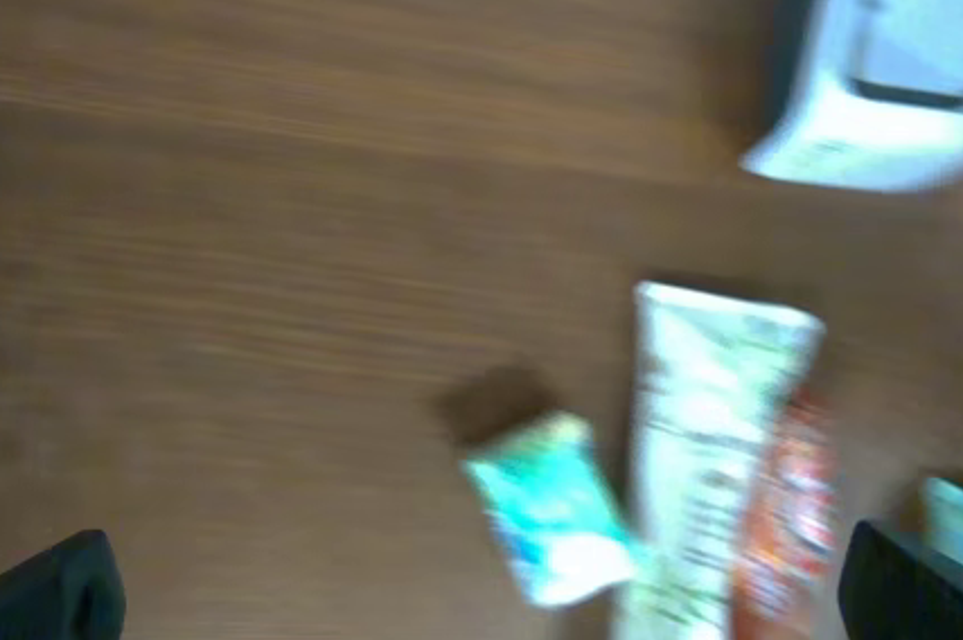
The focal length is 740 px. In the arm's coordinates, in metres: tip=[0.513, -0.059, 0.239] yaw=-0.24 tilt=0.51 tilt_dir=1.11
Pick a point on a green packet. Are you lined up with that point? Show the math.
Green packet: at (553, 510)
Spot straight below the gripper: (419, 400)
Error right in the image ≈ 0.057 m
Error up in the image ≈ -0.043 m
Image right, in the arm's axes = (cos(yaw), sin(yaw)) = (cos(-0.24), sin(-0.24)) = (0.971, -0.238)
Image up, in the arm's axes = (-sin(yaw), cos(yaw)) = (0.238, 0.971)
Move = error right × image right + error up × image up = 0.057 × (0.971, -0.238) + (-0.043) × (0.238, 0.971) = (0.045, -0.055) m
Goal = tip + move = (0.513, -0.059) + (0.045, -0.055) = (0.558, -0.114) m
Length of the move = √(0.045² + (-0.055)²) = 0.071 m
Lined up (within 0.02 m)? 0.071 ≥ 0.02, so no
